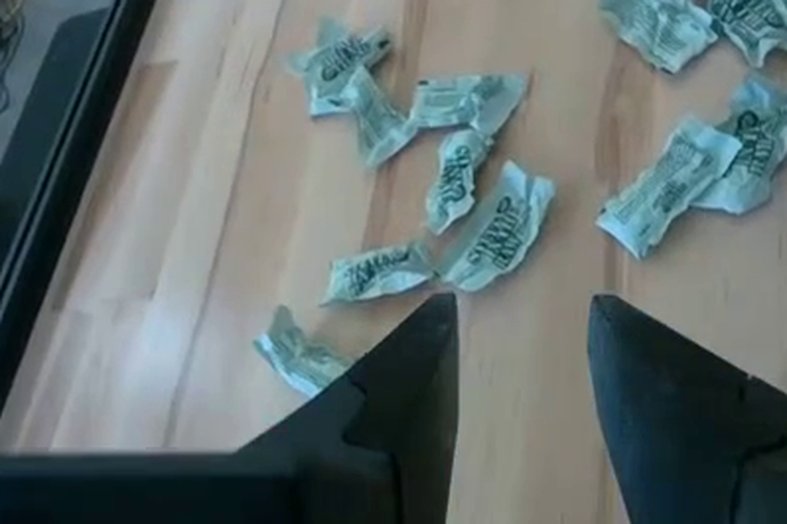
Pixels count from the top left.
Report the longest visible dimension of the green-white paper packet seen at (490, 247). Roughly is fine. 0.06 m
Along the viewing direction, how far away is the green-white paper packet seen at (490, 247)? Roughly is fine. 0.26 m
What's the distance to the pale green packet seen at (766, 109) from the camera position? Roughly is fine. 0.24 m
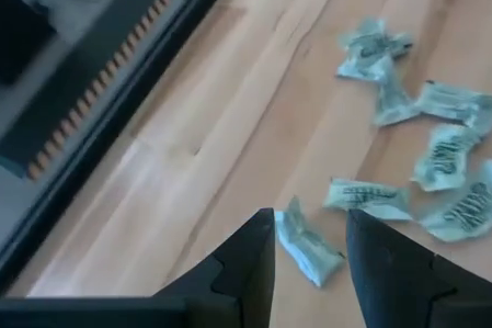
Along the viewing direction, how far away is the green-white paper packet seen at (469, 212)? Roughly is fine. 0.20 m
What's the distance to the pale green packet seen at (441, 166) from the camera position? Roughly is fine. 0.22 m
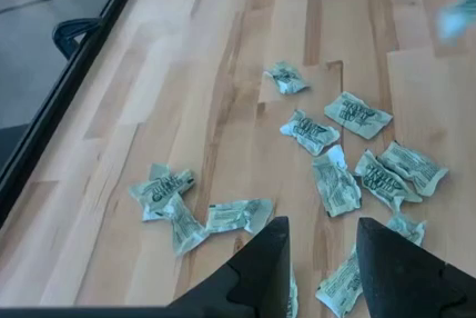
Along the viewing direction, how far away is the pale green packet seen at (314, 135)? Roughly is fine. 0.32 m
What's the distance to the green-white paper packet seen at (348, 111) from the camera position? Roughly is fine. 0.32 m
